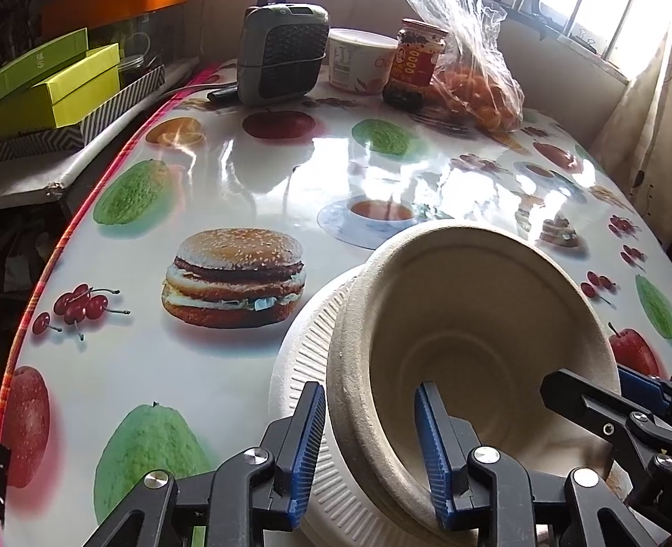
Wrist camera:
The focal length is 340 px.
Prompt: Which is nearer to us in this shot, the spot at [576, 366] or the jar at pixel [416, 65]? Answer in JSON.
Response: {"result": "spot at [576, 366]"}

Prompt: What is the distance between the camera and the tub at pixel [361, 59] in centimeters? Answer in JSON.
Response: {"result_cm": 41}

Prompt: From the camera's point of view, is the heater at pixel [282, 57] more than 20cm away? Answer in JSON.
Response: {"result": true}

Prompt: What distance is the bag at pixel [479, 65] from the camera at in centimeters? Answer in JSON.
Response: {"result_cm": 41}

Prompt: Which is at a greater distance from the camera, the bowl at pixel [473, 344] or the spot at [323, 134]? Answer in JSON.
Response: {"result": "spot at [323, 134]"}

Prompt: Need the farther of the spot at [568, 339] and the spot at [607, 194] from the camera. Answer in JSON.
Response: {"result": "spot at [607, 194]"}

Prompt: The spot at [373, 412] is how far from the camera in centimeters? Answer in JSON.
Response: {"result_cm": 9}

